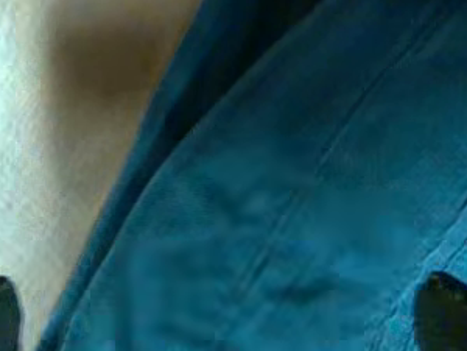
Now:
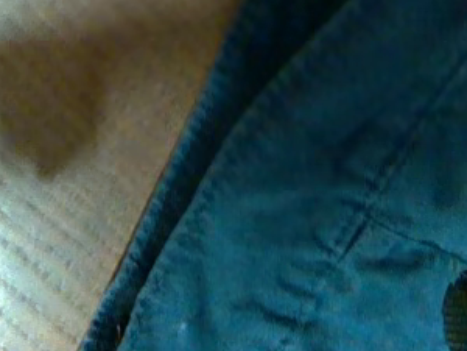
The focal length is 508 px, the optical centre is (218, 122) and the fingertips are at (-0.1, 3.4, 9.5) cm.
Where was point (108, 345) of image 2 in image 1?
out of view
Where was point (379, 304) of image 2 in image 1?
[285, 326]
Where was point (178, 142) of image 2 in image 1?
[115, 185]
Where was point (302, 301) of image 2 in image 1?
[215, 325]
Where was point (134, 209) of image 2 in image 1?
[82, 235]
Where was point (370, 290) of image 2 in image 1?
[277, 314]
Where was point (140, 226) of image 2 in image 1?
[83, 254]
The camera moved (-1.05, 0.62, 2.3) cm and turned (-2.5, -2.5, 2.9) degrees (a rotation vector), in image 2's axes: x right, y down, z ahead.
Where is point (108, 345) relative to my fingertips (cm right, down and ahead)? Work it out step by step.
In image 1: out of view, so can't triangulate
Estimated depth: about 13.8 cm
Right of the camera = (x - centre x) * depth / focal length = (108 - 218) * 13.8 / 508 = -3.0 cm
Down from the camera = (y - centre y) * depth / focal length = (345 - 122) * 13.8 / 508 = 6.1 cm
Offset = (right, down, depth) - fingertips = (-3.0, 6.1, 13.8) - (-0.1, 3.4, 9.5) = (-2.9, 2.7, 4.3) cm
Between the fingers? no
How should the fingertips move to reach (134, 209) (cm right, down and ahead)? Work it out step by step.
In image 1: (82, 235)
Lens distortion: small
With the camera's turn undone = (82, 235) rotated by (2.5, 2.5, -2.9) degrees = (112, 217)
Shift in x = 112 - 134 = -22 px
Pixels from centre = 112 - 218 = -106 px
Depth = (focal length * move right - pixels from centre * move ahead) / shift = (508 * (-1.05) - (-106) * 2.3) / (-22) = (-533.4 - (-243.8)) / (-22) = -289.6 / (-22) = 13.2 cm
Right of the camera = (x - centre x) * depth / focal length = (134 - 218) * 13.2 / 508 = -2.2 cm
Down from the camera = (y - centre y) * depth / focal length = (209 - 122) * 13.2 / 508 = 2.3 cm
Offset = (right, down, depth) - fingertips = (-2.2, 2.3, 13.2) - (-0.1, 3.4, 9.5) = (-2.1, -1.1, 3.7) cm
Between the fingers? no
